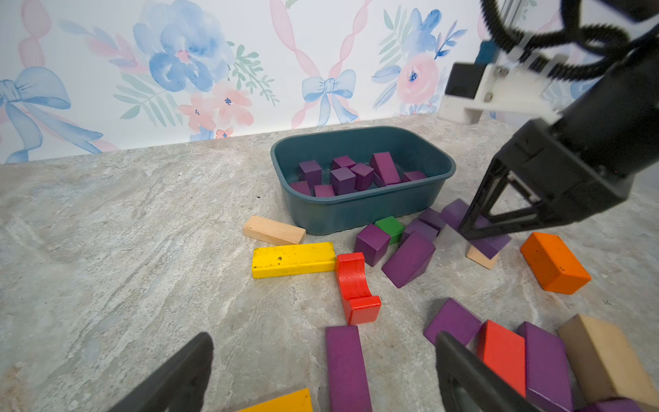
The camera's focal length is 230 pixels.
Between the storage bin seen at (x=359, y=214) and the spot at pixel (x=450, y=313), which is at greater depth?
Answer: The storage bin seen at (x=359, y=214), I'd say.
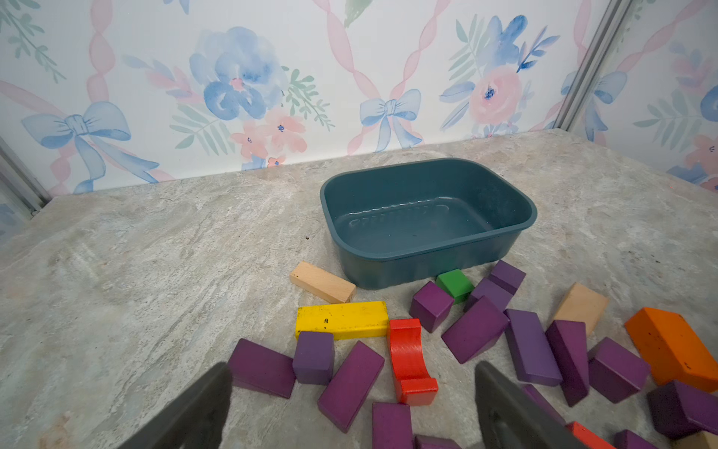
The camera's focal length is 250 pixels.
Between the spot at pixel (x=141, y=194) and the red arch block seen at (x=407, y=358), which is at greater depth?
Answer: The spot at pixel (x=141, y=194), I'd say.
